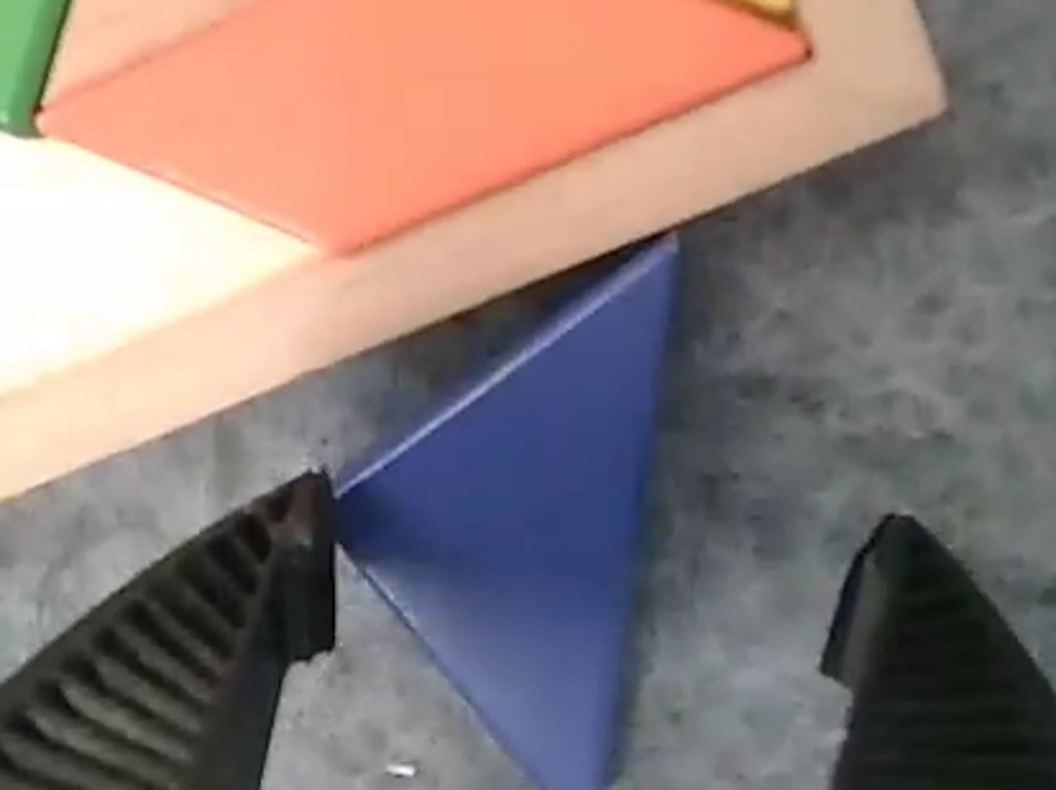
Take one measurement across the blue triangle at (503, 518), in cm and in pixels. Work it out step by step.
Physical size ≈ 3.0 cm
Opposite edges: (339, 498), (638, 536)
Size in the image = √((638 − 339)² + (536 − 498)²) = 301 px
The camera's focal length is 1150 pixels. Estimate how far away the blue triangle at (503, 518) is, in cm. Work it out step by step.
Distance from the camera = focal length × physical size ÷ size in the image = 1150 × 3.0 ÷ 301 = 11.5 cm
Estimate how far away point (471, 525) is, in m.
0.114
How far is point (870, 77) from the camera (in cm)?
10.5
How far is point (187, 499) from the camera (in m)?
0.132
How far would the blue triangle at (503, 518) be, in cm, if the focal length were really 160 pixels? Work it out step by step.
Distance from the camera = focal length × physical size ÷ size in the image = 160 × 3.0 ÷ 301 = 1.6 cm
